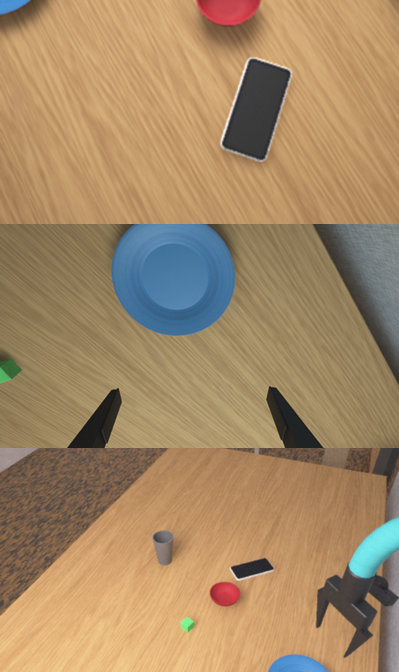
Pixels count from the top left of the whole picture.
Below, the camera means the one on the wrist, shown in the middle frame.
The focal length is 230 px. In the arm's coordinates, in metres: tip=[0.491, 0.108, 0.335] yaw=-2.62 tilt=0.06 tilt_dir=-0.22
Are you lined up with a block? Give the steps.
Block: at (8, 370)
Going straight down, the gripper lands at: (200, 278)
Offset right in the image ≈ -0.337 m
Offset up in the image ≈ -0.161 m
Image right, in the arm's axes = (cos(yaw), sin(yaw)) = (cos(-2.62), sin(-2.62)) = (-0.867, -0.498)
Image up, in the arm's axes = (-sin(yaw), cos(yaw)) = (0.498, -0.867)
Move = offset right × image right + offset up × image up = -0.337 × (-0.867, -0.498) + (-0.161) × (0.498, -0.867) = (0.212, 0.307) m
New position = tip + move = (0.491, 0.108) + (0.212, 0.307) = (0.703, 0.415) m
Distance to move = √(0.212² + 0.307²) = 0.373 m
Lined up (within 0.02 m)? 0.373 ≥ 0.02, so no
